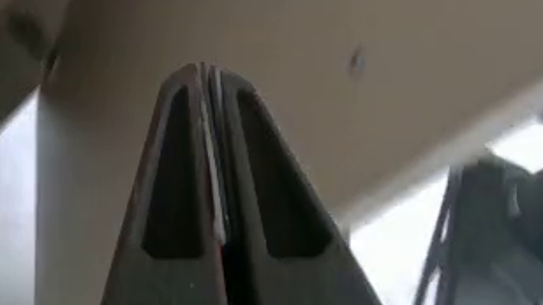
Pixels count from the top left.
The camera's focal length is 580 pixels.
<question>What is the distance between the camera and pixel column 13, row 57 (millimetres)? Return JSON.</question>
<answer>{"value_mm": 700}</answer>
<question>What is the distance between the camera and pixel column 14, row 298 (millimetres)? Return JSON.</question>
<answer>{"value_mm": 716}</answer>
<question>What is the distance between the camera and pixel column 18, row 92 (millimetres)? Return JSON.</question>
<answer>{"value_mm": 708}</answer>
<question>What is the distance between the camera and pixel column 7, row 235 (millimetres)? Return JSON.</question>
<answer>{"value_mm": 748}</answer>
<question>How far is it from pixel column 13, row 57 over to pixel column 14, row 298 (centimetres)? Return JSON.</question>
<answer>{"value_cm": 31.6}</answer>
